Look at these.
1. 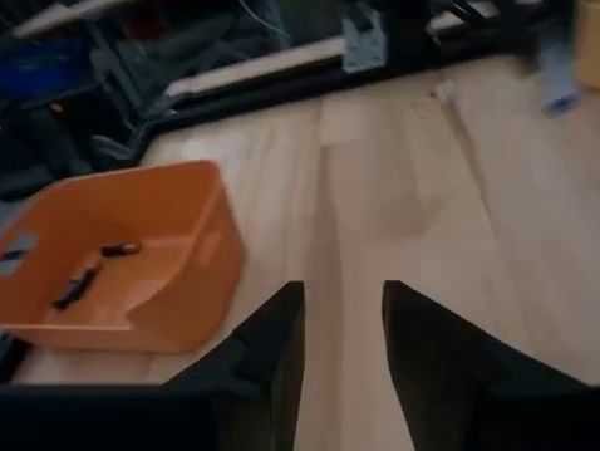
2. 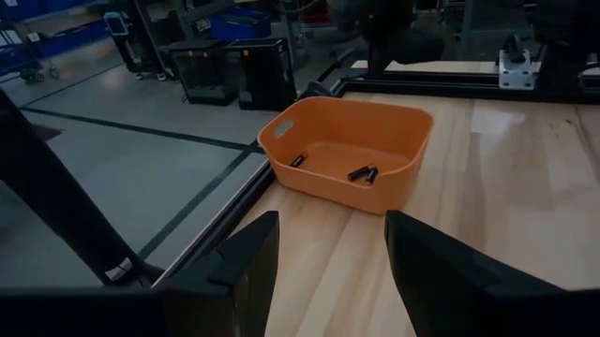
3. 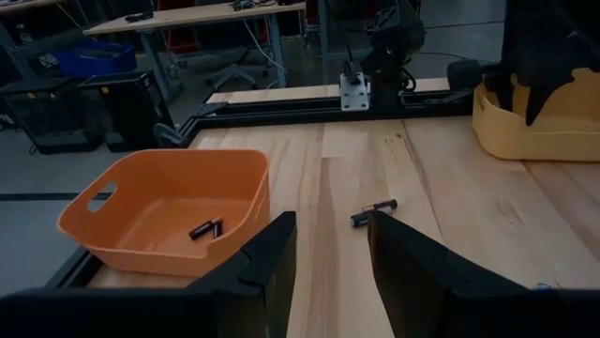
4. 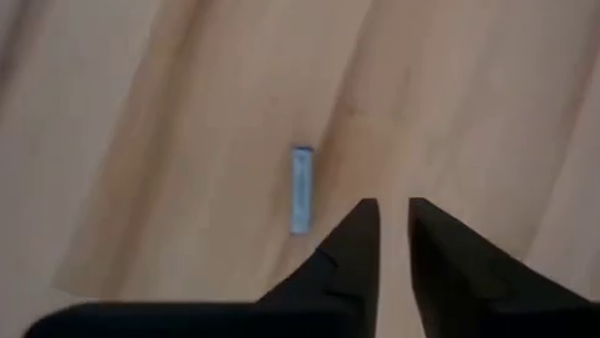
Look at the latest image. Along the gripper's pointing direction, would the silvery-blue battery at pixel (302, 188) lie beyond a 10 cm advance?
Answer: No.
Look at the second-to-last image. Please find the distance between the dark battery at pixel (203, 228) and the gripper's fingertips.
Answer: 29.2 cm.
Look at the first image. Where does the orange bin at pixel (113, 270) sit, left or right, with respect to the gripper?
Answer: Left.
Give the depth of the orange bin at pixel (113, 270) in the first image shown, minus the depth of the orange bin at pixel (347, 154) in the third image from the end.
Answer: -8.1 cm.
